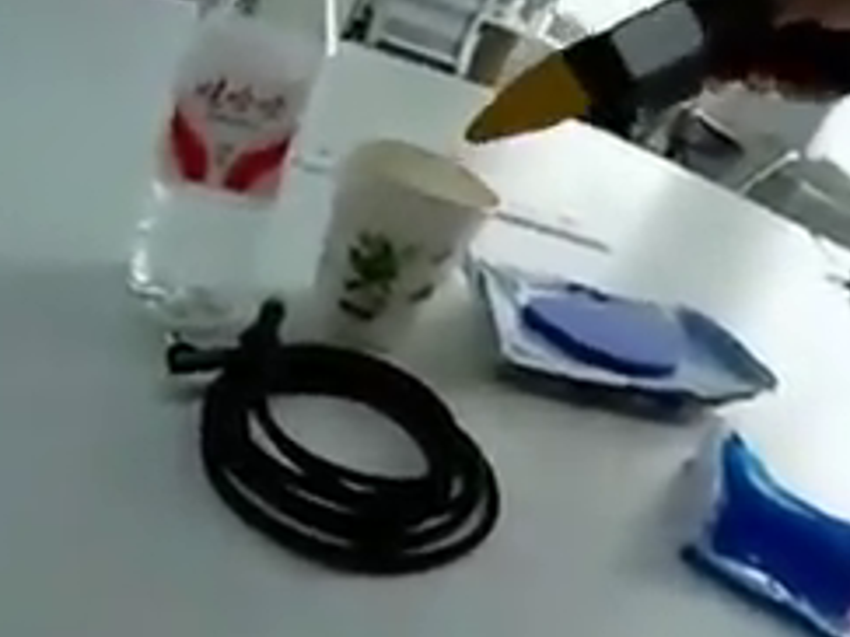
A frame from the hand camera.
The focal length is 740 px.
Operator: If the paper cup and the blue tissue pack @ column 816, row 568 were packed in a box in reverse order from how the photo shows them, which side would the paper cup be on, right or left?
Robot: right
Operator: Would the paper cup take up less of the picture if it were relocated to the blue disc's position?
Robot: yes
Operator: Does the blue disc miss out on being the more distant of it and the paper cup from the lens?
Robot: no
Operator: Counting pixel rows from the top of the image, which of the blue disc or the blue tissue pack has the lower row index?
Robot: the blue disc
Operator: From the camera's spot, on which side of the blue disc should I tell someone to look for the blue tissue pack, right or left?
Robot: right
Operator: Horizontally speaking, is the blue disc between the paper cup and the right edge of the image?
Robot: yes
